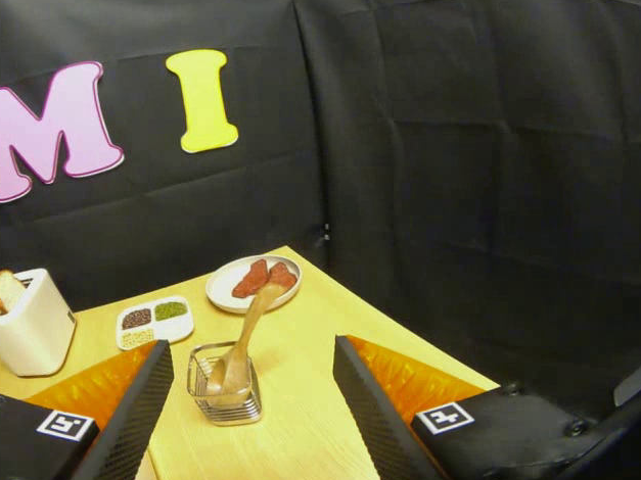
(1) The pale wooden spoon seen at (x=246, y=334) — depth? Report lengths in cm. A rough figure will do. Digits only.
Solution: 37
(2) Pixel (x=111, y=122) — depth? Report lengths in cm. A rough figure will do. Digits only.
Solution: 62
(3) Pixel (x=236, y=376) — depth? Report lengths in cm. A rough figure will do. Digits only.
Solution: 35
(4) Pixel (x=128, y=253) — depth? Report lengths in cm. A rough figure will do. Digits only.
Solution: 74
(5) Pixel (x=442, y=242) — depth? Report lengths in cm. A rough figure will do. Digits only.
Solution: 92
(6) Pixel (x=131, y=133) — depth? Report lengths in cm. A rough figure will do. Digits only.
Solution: 66
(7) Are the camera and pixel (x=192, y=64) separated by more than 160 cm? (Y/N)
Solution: N.
